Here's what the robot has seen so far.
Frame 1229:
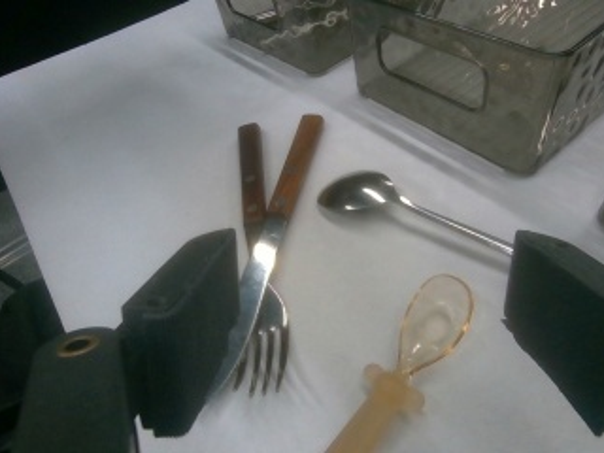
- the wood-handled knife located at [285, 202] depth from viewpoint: 241 mm
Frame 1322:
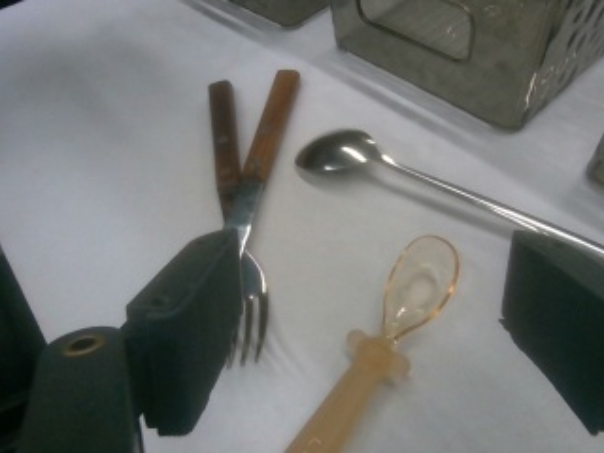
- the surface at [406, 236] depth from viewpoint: 196 mm
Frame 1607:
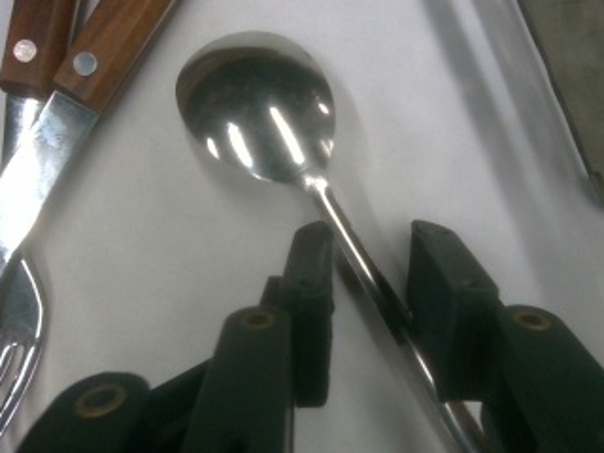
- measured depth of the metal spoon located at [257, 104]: 103 mm
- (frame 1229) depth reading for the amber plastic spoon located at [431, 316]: 188 mm
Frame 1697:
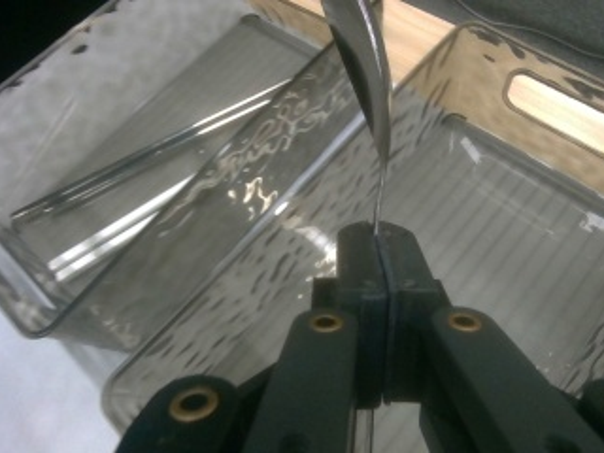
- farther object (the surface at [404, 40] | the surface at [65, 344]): The surface at [404, 40]
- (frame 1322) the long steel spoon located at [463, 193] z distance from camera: 198 mm
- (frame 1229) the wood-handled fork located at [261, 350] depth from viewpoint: 194 mm
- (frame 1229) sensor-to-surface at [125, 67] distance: 424 mm
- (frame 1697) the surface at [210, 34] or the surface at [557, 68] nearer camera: The surface at [557, 68]
